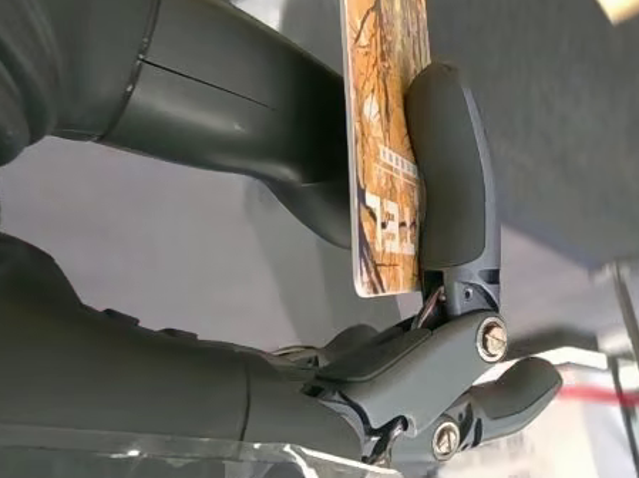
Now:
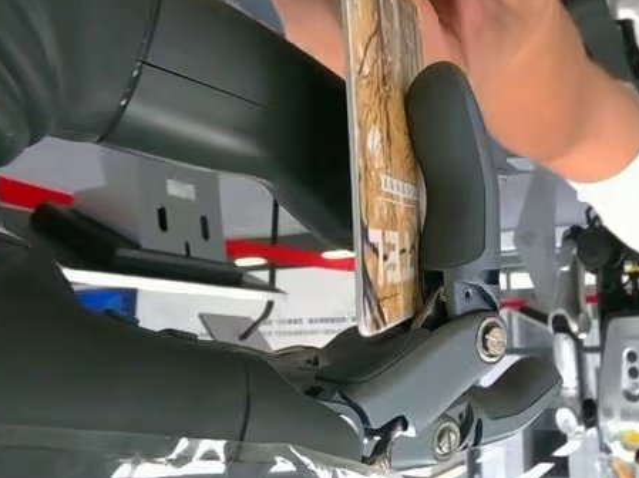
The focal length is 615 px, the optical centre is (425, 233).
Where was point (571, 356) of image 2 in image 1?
out of view
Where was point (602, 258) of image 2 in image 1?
out of view
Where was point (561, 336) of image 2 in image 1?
out of view
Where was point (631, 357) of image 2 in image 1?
out of view
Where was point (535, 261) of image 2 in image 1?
out of view
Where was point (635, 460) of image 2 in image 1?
out of view
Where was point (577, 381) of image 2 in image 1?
out of view
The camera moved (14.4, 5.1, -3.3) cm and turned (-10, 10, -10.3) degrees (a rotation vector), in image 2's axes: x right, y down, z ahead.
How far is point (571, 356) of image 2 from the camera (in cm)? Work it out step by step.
Match in image 1: out of view, so can't triangulate
Depth ≈ 173.8 cm
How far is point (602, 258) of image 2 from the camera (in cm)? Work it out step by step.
Match in image 1: out of view, so can't triangulate
Depth ≈ 164.1 cm
